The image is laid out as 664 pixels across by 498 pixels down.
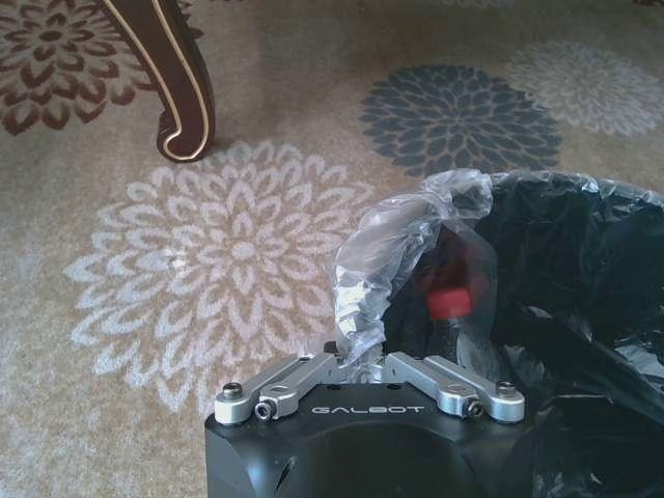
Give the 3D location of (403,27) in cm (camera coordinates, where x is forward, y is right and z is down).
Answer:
(95.0, 16.2, -53.2)

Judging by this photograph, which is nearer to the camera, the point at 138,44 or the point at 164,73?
the point at 138,44

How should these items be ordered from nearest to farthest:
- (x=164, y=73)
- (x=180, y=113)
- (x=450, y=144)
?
(x=164, y=73) < (x=180, y=113) < (x=450, y=144)

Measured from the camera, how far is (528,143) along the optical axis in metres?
0.750

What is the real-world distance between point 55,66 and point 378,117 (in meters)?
0.628

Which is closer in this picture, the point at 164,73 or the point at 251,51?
the point at 164,73

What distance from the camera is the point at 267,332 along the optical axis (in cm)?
51.4

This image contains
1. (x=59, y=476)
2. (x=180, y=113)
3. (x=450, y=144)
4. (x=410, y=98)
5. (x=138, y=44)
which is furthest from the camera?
(x=410, y=98)

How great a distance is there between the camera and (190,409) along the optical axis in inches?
18.02

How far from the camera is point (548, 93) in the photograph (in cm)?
84.1

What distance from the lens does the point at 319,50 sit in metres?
0.874

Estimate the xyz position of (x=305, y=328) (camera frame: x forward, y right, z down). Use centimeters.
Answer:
(52.2, -3.6, 9.3)

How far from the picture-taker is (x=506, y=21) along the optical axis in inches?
39.39

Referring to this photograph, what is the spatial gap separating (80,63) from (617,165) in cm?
103.0

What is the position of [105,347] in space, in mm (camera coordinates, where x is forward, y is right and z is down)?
(490, -275, 111)

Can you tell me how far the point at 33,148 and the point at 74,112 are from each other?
0.327 feet

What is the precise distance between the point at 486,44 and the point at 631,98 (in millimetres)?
326

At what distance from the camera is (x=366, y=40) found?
0.908 meters

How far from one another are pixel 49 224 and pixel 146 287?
18.8cm

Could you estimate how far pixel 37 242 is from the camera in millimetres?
563

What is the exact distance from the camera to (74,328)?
0.500 metres

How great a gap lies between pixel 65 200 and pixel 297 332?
40.7 cm

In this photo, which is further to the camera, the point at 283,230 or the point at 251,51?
the point at 251,51
